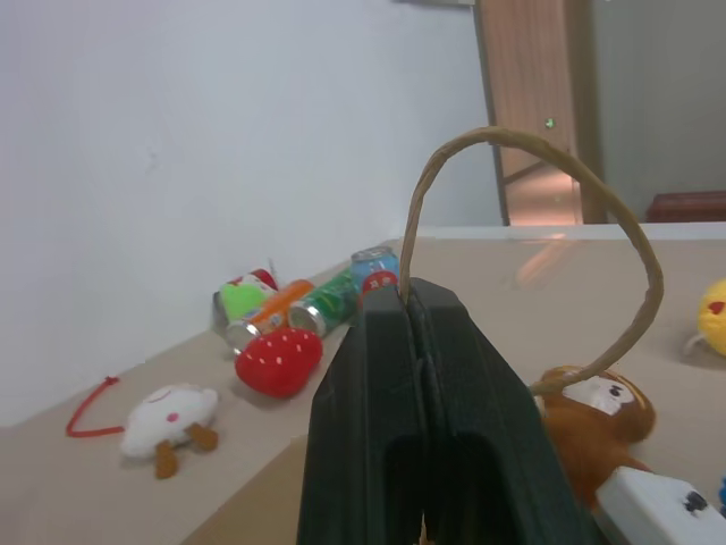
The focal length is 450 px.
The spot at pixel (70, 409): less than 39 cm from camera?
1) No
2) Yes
1

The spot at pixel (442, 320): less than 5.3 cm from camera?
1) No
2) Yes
1

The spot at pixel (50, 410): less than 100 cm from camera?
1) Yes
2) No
1

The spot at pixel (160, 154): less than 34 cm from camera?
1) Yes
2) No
2

